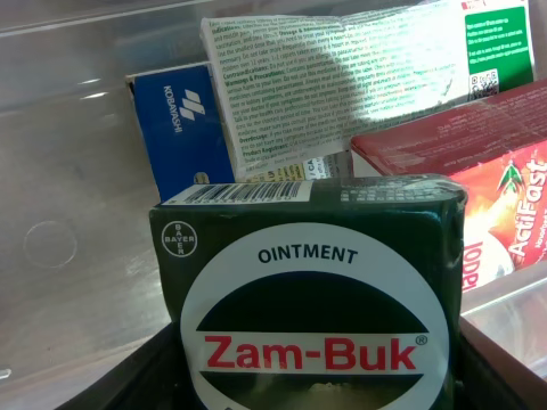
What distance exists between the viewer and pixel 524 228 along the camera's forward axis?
0.119 metres

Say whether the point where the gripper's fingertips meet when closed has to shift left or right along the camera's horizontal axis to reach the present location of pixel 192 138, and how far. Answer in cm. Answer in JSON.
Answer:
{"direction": "left", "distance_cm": 3.7}

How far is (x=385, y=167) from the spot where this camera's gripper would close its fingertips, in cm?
5.2

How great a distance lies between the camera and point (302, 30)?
11.3 centimetres

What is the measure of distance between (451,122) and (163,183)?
0.103 m

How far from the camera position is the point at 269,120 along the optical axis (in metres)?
0.115

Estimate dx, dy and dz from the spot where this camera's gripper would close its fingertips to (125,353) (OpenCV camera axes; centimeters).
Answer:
(-7.8, 3.7, 8.7)

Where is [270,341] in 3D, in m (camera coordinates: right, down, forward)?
(0.000, 0.027, 0.075)

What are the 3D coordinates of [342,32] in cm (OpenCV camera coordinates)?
(2.2, -5.4, 11.4)

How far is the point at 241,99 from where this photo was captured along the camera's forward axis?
113 mm

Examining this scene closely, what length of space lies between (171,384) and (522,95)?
0.450ft

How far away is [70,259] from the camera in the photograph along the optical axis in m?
0.173

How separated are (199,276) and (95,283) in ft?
0.403

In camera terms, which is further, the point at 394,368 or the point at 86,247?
the point at 86,247

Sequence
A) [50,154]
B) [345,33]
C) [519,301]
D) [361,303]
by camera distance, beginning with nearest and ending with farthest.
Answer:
[361,303] < [345,33] < [50,154] < [519,301]

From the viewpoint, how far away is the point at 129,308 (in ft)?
0.590

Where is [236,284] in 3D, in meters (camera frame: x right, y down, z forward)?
(-0.007, 0.016, 0.074)

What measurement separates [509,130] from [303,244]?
83 mm

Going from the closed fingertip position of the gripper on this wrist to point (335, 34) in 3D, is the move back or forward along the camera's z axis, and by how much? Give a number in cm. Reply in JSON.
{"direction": "forward", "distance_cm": 1.9}

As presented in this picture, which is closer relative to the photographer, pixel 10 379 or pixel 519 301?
pixel 10 379

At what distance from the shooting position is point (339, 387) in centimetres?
7.5

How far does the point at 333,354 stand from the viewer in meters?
0.073

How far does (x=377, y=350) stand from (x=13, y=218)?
0.164 meters

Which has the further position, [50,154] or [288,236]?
[50,154]

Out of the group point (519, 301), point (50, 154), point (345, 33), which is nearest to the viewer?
point (345, 33)

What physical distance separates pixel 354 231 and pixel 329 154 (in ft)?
0.183

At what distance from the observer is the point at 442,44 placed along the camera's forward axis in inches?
4.65
